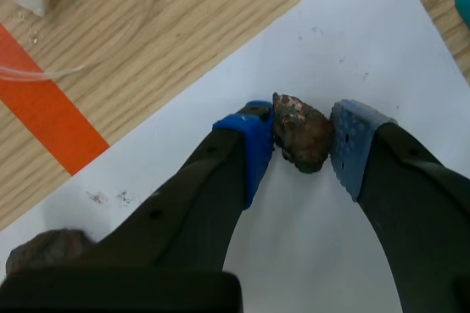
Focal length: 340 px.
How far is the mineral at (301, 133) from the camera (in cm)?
13.0
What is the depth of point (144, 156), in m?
0.122
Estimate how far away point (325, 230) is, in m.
0.129
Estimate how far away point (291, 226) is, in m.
0.128
